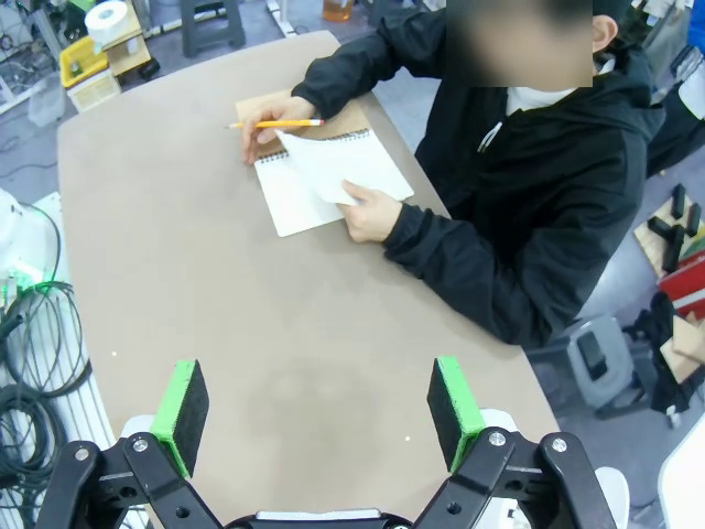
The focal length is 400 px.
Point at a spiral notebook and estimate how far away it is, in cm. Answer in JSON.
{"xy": [302, 176], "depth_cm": 61.1}
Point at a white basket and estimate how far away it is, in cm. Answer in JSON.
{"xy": [101, 87], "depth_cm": 150.1}
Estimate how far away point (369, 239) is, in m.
0.544
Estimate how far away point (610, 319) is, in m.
1.140
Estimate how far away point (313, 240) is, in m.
0.579
